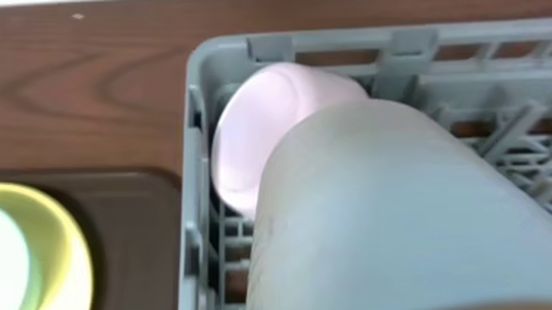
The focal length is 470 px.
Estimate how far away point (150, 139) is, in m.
0.405
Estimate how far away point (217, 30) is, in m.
0.439
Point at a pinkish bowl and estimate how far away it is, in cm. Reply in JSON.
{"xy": [263, 124], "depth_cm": 29.0}
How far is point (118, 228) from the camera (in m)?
0.378
